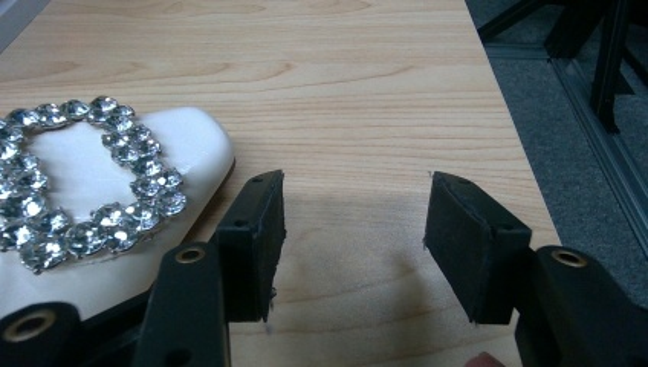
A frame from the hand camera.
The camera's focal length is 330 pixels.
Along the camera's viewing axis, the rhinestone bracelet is 8 cm out.
